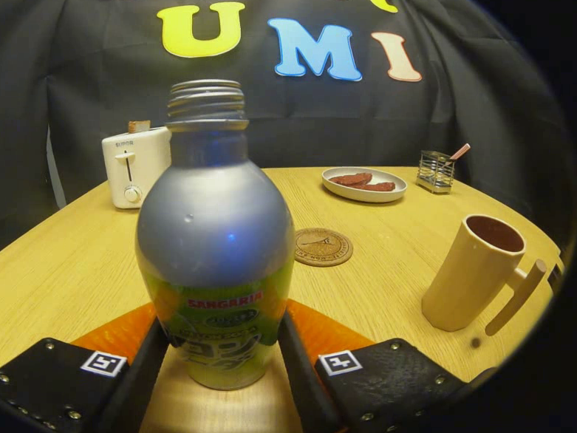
- what depth is the uncapped bottle seen at (x=215, y=241) at
I need it in centimeters.
= 7.1
- Camera-wise, the spot at pixel (x=243, y=250) or the table seen at (x=55, y=278), which is closer?
= spot at pixel (x=243, y=250)
- which is nearer, the spot at pixel (x=49, y=261) or the spot at pixel (x=245, y=228)
= spot at pixel (x=245, y=228)
- Which object has the greater depth, the coaster seen at (x=323, y=247) or the spot at pixel (x=222, y=152)?
= coaster seen at (x=323, y=247)
- Compare the depth of the spot at pixel (x=82, y=235) and the spot at pixel (x=405, y=335); which is closer to the camera?
= spot at pixel (x=405, y=335)
